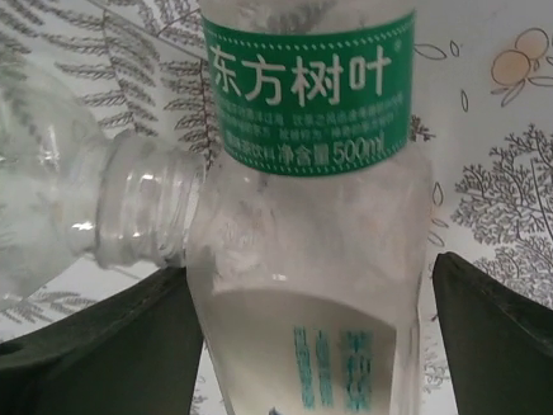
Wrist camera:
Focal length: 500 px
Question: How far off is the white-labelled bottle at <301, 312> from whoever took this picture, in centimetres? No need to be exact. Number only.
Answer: 10

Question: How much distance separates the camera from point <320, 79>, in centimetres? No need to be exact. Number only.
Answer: 8

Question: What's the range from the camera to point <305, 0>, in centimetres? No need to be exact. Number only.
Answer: 8

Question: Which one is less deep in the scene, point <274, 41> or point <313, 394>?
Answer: point <274, 41>

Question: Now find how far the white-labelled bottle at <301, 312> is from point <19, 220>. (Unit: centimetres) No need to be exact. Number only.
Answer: 10

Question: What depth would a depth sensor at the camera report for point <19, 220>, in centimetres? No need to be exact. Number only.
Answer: 16

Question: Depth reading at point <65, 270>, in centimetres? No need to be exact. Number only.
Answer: 19

